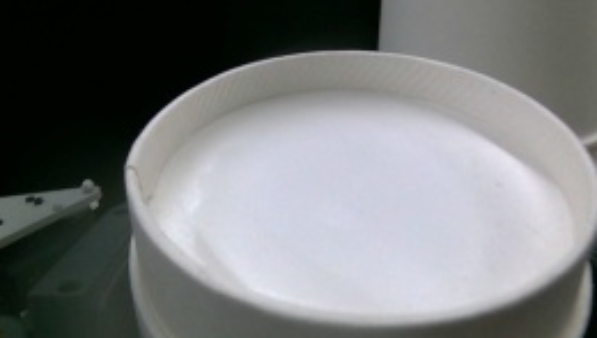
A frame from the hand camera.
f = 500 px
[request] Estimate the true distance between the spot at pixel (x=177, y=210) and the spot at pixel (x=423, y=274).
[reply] 3.8 cm
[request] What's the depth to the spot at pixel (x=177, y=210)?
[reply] 7.6 cm
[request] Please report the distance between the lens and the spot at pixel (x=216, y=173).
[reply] 8.4 cm
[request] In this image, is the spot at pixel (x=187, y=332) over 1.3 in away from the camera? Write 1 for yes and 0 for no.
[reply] 1
